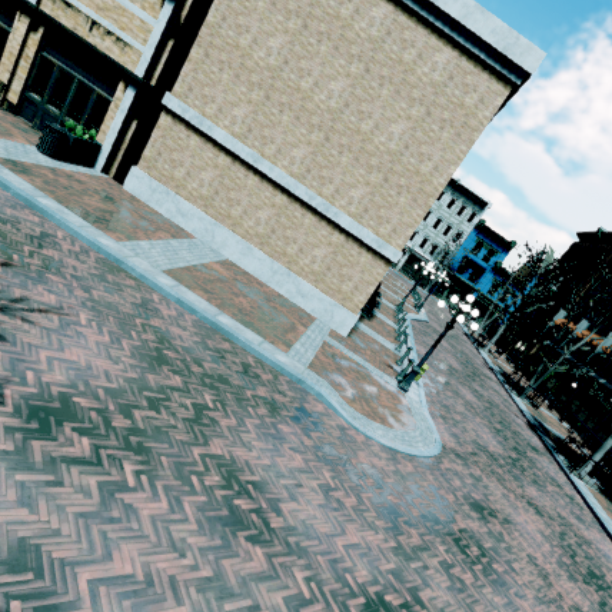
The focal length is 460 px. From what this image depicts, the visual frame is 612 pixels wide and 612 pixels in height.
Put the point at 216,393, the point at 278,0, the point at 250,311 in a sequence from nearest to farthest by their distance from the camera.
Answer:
1. the point at 216,393
2. the point at 250,311
3. the point at 278,0

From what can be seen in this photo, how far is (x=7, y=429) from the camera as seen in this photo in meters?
5.21

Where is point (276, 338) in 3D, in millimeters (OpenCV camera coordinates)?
(-739, 900, 12272)

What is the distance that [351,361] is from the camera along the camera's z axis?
14.2 meters

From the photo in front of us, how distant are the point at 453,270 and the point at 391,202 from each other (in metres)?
45.8

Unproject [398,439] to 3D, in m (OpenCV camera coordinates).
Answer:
(2.32, 3.34, 10.94)

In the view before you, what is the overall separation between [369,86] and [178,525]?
46.1 ft

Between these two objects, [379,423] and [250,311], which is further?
[250,311]

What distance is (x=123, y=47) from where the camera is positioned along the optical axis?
16286mm

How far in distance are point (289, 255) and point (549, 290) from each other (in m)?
39.5

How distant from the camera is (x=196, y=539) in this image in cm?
514

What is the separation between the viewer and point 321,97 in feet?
50.5

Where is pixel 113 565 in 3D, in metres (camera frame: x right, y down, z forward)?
(-1.87, 2.54, 4.36)

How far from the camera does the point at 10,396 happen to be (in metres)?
5.67

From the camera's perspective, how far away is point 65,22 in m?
16.5

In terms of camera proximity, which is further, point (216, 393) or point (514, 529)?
point (514, 529)

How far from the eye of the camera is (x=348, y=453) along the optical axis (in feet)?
29.4

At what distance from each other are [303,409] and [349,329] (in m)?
6.93

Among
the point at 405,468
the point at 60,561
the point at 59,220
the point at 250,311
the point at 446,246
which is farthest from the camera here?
the point at 446,246

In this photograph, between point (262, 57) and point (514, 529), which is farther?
point (262, 57)

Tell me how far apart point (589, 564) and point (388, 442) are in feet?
21.2

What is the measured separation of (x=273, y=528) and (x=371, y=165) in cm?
1237

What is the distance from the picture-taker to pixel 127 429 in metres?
6.22
